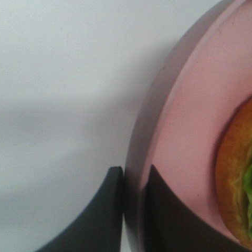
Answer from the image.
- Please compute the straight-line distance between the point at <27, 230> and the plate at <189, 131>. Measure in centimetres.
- 15.6cm.
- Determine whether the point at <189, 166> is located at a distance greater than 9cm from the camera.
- Yes.
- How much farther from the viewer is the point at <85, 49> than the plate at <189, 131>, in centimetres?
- 6.5cm.
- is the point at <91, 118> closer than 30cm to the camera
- Yes.
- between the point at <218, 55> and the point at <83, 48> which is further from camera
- The point at <83, 48>.
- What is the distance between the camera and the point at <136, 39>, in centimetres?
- 20.9cm.
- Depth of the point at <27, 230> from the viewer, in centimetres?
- 20.9cm.
